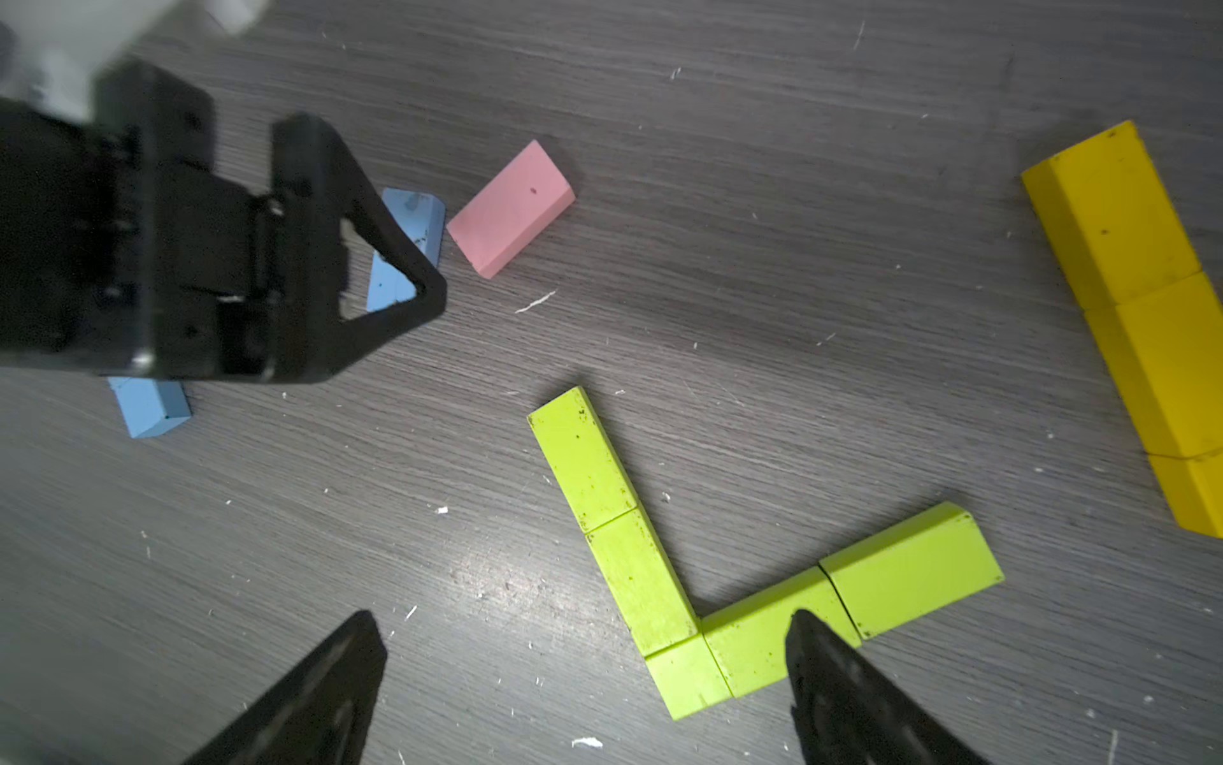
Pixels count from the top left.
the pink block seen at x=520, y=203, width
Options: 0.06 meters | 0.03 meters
0.03 meters
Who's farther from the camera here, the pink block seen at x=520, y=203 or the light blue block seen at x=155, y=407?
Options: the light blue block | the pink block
the light blue block
